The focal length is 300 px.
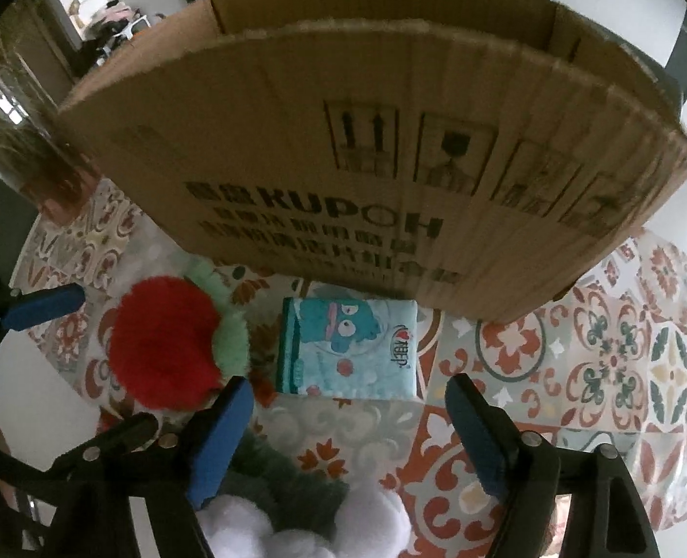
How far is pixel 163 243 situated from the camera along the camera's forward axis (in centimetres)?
22.2

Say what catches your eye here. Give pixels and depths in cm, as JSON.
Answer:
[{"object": "red plush", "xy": [167, 343], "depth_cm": 12.1}, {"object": "box", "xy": [368, 158], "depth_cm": 7.3}, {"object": "light blue tissue pack", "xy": [349, 348], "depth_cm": 14.3}, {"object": "green fur", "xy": [290, 479], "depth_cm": 13.0}]

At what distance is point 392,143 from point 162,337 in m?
0.13

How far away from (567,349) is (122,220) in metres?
0.40

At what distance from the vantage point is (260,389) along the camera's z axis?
0.541 feet

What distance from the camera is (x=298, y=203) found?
4.04 inches

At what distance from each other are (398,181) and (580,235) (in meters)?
0.06

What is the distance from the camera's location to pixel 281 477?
13.0cm

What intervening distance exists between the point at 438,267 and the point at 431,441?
0.326ft

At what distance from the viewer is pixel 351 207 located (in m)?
0.10

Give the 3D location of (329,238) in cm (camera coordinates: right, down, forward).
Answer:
(-0.6, -1.6, 12.3)

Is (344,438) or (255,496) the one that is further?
(344,438)

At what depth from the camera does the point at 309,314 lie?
0.500 feet

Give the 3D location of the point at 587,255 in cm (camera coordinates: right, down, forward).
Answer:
(7.8, -0.9, 7.2)

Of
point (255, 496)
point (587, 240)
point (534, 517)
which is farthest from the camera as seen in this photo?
point (255, 496)

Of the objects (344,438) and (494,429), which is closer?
(494,429)

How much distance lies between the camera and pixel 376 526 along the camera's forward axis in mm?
91

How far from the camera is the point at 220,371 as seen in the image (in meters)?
0.13
